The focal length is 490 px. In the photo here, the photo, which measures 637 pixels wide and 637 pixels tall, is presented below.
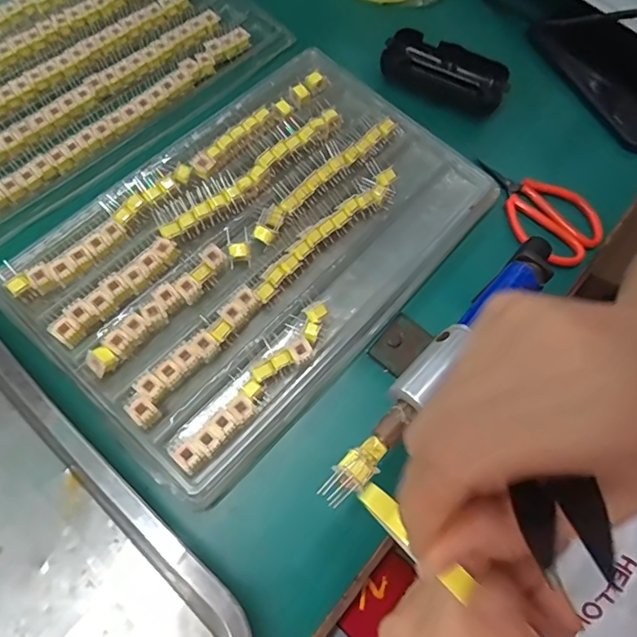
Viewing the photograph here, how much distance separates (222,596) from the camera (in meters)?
0.259

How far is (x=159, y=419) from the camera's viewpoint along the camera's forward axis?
0.302 m

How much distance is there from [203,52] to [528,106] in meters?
0.325

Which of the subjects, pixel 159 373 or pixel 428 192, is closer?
pixel 159 373

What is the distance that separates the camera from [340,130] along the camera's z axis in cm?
39.9

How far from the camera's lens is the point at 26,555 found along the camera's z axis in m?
0.279

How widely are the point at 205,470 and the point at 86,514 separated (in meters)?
0.074

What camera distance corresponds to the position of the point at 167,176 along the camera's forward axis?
14.03 inches

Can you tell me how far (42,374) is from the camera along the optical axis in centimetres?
31.8

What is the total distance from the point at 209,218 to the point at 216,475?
176 millimetres

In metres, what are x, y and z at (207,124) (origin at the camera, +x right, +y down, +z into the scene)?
(-0.088, -0.155, 0.386)

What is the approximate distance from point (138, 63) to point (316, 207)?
0.673ft

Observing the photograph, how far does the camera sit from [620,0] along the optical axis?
1.405 ft

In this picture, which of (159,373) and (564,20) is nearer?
(159,373)

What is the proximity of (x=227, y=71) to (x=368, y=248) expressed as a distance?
211 millimetres

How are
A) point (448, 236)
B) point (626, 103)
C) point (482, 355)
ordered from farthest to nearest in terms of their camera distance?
point (626, 103)
point (448, 236)
point (482, 355)

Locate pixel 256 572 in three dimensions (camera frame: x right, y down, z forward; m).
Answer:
(-0.037, 0.152, 0.294)

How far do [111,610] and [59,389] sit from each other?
133mm

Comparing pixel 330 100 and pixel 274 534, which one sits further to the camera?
pixel 330 100

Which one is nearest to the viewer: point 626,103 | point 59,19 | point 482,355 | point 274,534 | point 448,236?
point 482,355

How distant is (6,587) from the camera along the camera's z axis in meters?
0.273

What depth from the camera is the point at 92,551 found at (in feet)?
0.921

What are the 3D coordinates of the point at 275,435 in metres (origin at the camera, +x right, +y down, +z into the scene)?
(-0.027, 0.074, 0.308)
